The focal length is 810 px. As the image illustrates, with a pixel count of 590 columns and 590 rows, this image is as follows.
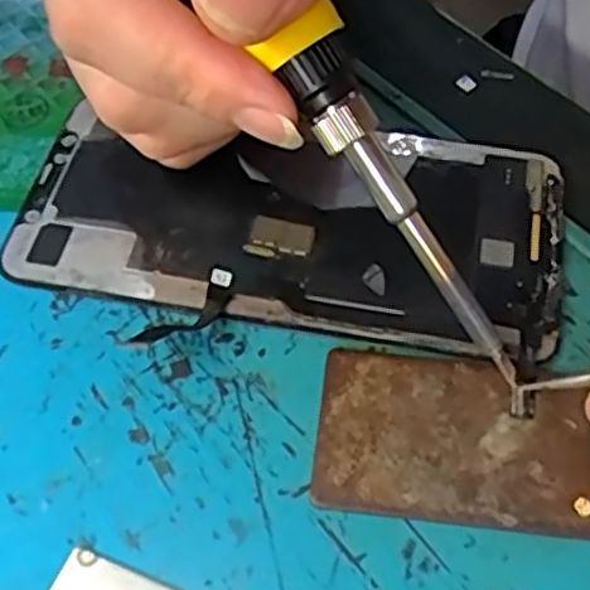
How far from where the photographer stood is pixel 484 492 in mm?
172

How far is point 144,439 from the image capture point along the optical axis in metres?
0.18

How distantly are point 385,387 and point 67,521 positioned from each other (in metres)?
0.07

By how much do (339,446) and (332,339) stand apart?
2.7cm

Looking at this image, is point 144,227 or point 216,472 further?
point 144,227

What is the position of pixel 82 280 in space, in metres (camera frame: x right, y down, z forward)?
(-0.052, -0.004, 0.203)

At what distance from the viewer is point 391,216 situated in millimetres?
175

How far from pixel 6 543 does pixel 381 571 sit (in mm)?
76

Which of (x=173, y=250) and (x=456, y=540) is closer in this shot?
(x=456, y=540)

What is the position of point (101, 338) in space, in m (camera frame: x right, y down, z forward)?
(-0.046, 0.010, 0.197)

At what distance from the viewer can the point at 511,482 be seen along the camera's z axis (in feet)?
0.57

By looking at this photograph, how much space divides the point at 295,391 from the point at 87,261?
0.206 feet

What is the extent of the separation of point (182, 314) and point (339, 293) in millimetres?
39

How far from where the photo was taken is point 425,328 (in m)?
0.19

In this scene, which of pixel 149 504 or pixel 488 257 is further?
pixel 488 257

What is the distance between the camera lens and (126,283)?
20.3 centimetres

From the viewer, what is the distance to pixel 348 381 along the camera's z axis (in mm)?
186

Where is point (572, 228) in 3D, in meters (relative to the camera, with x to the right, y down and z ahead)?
(0.073, -0.017, 0.209)

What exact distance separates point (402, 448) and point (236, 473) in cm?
3.6

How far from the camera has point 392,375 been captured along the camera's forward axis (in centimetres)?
18.7

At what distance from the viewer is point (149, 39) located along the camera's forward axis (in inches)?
6.06
